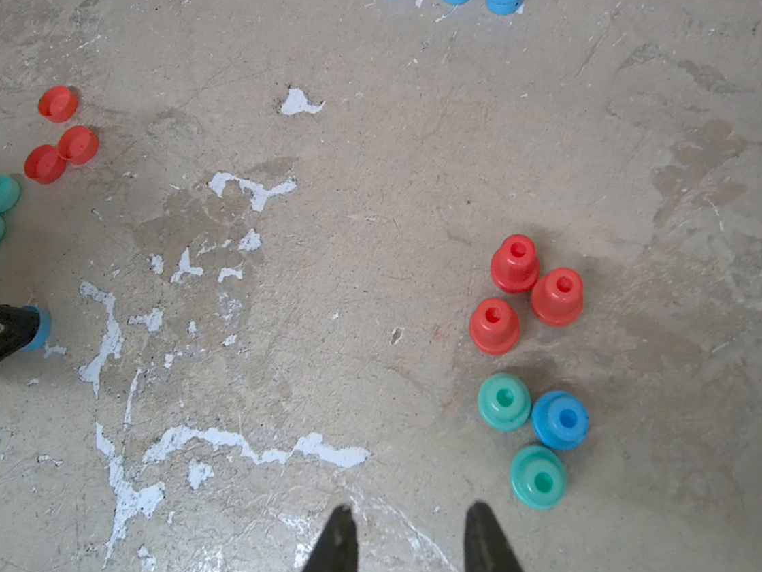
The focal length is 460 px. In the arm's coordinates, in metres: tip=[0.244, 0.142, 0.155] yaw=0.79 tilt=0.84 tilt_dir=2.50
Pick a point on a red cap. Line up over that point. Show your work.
Red cap: pixel (515, 265)
Where the gripper would land: (452, 489)
Offset right in the image: about 0.036 m
Offset up in the image: about 0.096 m
Image right, in the arm's axes = (cos(yaw), sin(yaw)) = (cos(0.79), sin(0.79)) = (0.704, 0.710)
Image up, in the arm's axes = (-sin(yaw), cos(yaw)) = (-0.710, 0.704)
Move = offset right * image right + offset up * image up = 0.036 * (0.704, 0.710) + 0.096 * (-0.710, 0.704) = (-0.043, 0.093) m
New position = tip + move = (0.244, 0.142) + (-0.043, 0.093) = (0.201, 0.235) m
Distance to move = sqrt((-0.043)^2 + 0.093^2) = 0.102 m
Lined up to begin with (within 0.02 m)? 0.102 >= 0.02, so no
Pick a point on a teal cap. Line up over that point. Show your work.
Teal cap: pixel (501, 396)
Where the gripper would land: (452, 489)
Offset right in the image: about 0.026 m
Offset up in the image: about 0.038 m
Image right, in the arm's axes = (cos(yaw), sin(yaw)) = (cos(0.79), sin(0.79)) = (0.704, 0.710)
Image up, in the arm's axes = (-sin(yaw), cos(yaw)) = (-0.710, 0.704)
Move = offset right * image right + offset up * image up = 0.026 * (0.704, 0.710) + 0.038 * (-0.710, 0.704) = (-0.009, 0.045) m
New position = tip + move = (0.244, 0.142) + (-0.009, 0.045) = (0.235, 0.187) m
Distance to move = sqrt((-0.009)^2 + 0.045^2) = 0.046 m
Lined up to begin with (within 0.02 m)? 0.046 >= 0.02, so no
